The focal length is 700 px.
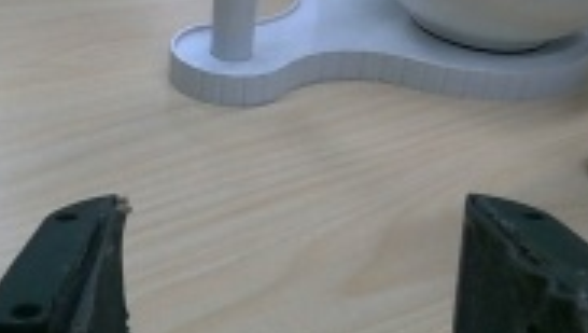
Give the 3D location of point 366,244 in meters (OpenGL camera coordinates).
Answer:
(0.025, -0.028, -0.251)

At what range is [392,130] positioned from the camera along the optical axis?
0.32m

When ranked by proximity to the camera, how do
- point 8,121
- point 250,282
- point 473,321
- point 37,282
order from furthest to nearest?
1. point 8,121
2. point 250,282
3. point 473,321
4. point 37,282

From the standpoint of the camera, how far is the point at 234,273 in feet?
0.75

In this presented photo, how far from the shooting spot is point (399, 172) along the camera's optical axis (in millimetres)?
292

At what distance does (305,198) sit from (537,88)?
0.517 feet

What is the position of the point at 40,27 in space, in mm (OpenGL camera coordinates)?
(-134, 73, -362)

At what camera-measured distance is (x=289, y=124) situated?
0.31m

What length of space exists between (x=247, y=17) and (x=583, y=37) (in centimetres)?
19.4

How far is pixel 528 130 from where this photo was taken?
0.34m

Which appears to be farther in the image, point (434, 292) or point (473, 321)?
point (434, 292)

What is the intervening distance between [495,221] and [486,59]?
27.8 centimetres

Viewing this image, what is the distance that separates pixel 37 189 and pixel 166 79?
102mm

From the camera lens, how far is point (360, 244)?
25.0 cm

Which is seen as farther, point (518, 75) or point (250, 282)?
point (518, 75)

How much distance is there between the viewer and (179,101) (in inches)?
12.38

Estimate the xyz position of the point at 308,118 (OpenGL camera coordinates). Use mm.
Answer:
(6, 21, -318)

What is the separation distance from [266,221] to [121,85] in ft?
0.37

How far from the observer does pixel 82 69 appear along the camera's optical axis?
330mm

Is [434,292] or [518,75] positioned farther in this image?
[518,75]

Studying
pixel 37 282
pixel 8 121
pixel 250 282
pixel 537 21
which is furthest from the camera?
pixel 537 21

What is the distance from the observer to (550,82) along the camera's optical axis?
0.36 metres

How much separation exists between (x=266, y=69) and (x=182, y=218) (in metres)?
0.10
